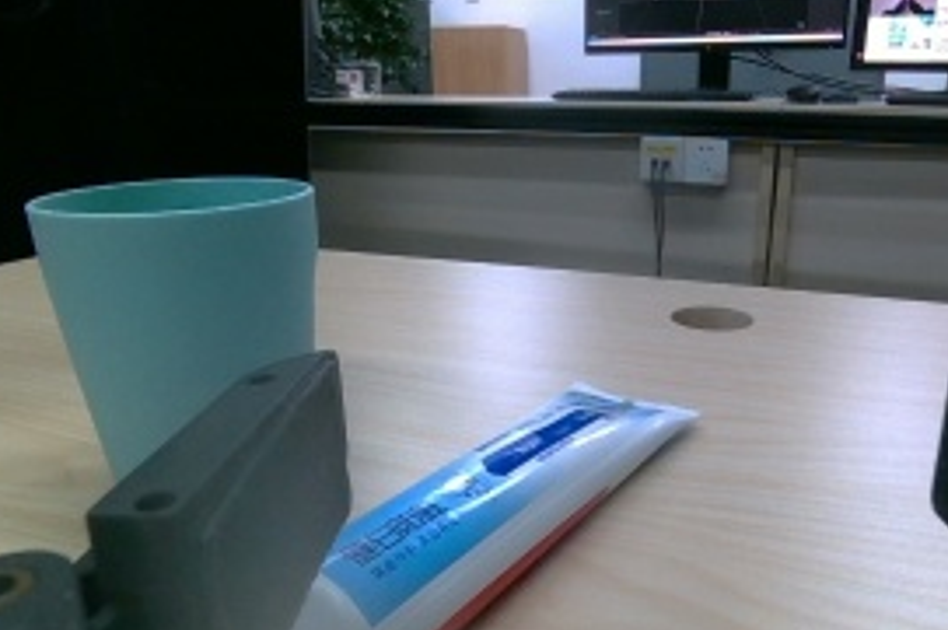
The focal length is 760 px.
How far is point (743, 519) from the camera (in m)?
0.25
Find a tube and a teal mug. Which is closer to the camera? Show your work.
Tube: pixel (435, 551), depth ≈ 18.2 cm
Teal mug: pixel (176, 257), depth ≈ 21.8 cm
Comparison: 18.2 < 21.8
Closer: tube
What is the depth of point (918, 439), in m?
0.31
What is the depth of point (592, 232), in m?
1.58
